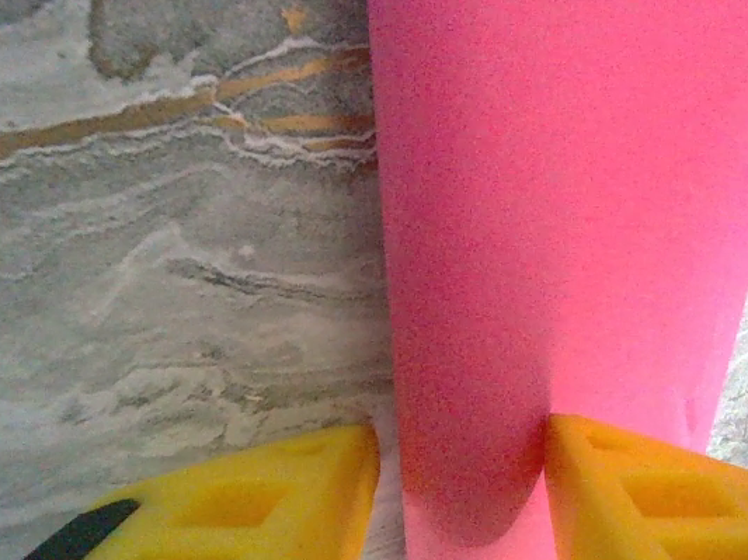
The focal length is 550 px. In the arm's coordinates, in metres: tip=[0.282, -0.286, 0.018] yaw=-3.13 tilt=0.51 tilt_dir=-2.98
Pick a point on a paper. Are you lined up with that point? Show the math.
Paper: at (591, 63)
Spot straight below the gripper: (451, 446)
Error right in the picture ≈ 0.022 m
Error up in the picture ≈ 0.061 m
Picture right, in the arm's axes = (cos(yaw), sin(yaw)) = (cos(-3.13), sin(-3.13)) = (-1.000, -0.012)
Picture up, in the arm's axes = (-sin(yaw), cos(yaw)) = (0.012, -1.000)
Move = error right × picture right + error up × picture up = 0.022 × (-1.000, -0.012) + 0.061 × (0.012, -1.000) = (-0.021, -0.061) m
Goal = tip + move = (0.282, -0.286) + (-0.021, -0.061) = (0.261, -0.347) m
Length of the move = √((-0.021)² + (-0.061)²) = 0.065 m
Lined up (within 0.02 m)? 0.065 ≥ 0.02, so no
